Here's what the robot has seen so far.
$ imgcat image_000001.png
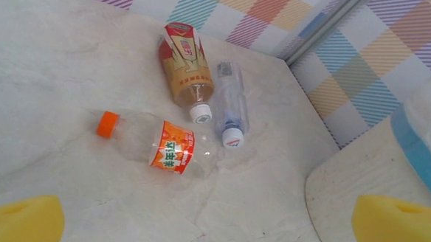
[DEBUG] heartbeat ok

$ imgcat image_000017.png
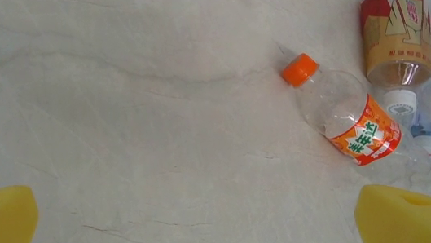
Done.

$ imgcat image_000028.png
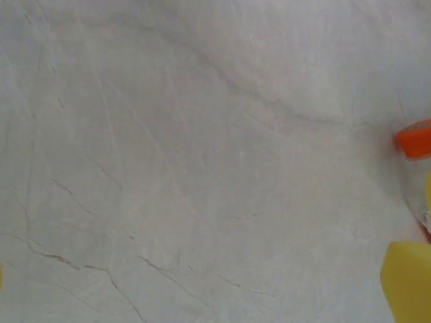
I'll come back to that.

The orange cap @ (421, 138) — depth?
0.267m.
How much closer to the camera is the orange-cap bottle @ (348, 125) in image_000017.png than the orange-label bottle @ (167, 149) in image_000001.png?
0.052m.
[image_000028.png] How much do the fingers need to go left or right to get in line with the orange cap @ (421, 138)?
0.164m to the right.
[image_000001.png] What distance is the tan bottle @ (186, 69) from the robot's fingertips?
0.358m.
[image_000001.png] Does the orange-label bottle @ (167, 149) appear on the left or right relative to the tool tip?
Left.
